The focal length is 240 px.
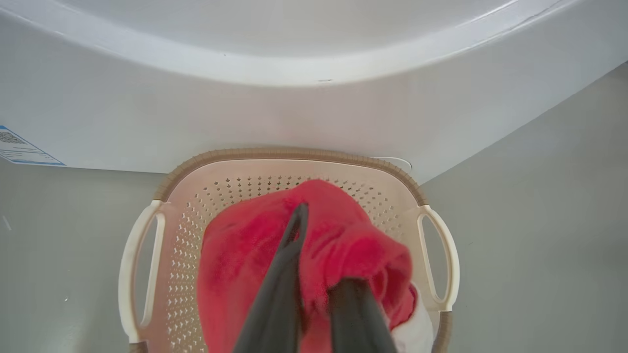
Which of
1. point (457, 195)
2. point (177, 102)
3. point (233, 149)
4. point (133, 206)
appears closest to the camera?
point (177, 102)

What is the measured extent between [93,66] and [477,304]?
1.957 ft

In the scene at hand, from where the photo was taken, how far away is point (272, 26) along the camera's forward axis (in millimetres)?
156

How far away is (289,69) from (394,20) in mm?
80

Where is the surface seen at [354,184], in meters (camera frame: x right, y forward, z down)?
(0.052, 0.308, 0.017)

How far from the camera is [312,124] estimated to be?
0.769 feet

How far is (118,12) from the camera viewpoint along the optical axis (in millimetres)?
139

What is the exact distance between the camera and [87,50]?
0.491 feet

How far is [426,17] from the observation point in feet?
0.491

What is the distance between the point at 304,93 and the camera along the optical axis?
0.632 ft

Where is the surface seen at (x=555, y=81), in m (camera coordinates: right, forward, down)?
(0.196, 0.184, -0.074)

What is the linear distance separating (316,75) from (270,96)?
0.042m

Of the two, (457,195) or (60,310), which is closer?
(60,310)

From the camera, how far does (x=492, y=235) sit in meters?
0.474

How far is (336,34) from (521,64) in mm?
137

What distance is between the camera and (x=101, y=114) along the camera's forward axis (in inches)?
8.06

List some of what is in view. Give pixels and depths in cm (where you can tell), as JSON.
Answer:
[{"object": "red fabric", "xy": [343, 236]}, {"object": "basket", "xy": [284, 153], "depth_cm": 26.8}]
